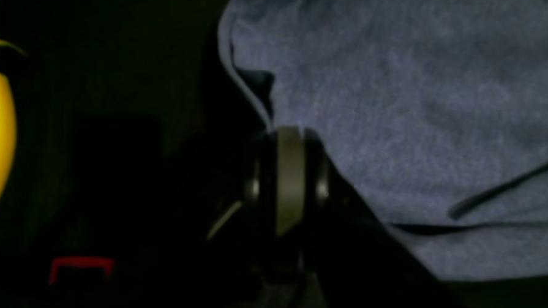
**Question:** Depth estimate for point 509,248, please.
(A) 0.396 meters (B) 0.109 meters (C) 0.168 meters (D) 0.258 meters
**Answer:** (C) 0.168 meters

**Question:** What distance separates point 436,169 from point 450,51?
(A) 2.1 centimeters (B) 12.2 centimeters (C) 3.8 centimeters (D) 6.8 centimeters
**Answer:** (D) 6.8 centimeters

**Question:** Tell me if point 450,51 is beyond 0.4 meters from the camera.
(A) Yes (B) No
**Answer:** (B) No

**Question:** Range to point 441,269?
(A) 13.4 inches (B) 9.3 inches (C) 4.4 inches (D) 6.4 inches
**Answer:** (D) 6.4 inches

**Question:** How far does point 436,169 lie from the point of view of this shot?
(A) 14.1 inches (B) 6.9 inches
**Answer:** (B) 6.9 inches

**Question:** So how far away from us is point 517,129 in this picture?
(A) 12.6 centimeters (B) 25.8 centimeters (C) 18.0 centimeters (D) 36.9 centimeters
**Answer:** (C) 18.0 centimeters

